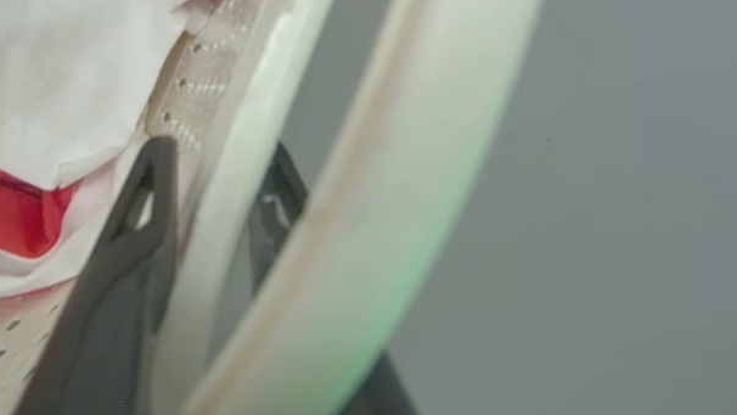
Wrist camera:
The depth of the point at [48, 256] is 6.9 inches.
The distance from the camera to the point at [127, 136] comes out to 7.4 inches.
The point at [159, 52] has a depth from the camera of 7.6 inches.
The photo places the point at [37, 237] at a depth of 6.9 inches.
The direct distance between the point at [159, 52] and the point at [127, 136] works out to 1.3 inches.
